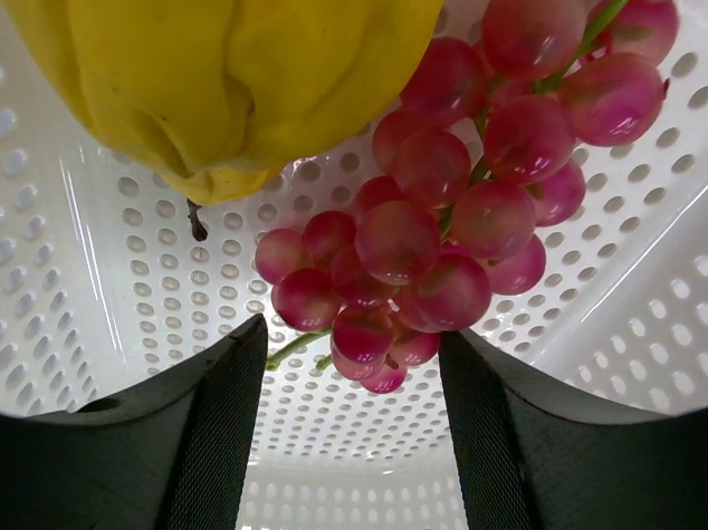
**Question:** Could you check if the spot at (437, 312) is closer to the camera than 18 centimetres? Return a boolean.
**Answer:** True

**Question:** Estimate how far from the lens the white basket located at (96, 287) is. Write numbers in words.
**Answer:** Fifteen centimetres.

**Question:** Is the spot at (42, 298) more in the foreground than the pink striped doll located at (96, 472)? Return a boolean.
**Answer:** No pink striped doll in view.

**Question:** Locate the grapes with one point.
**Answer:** (442, 221)

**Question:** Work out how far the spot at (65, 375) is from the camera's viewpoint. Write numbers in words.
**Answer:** Sixteen centimetres.

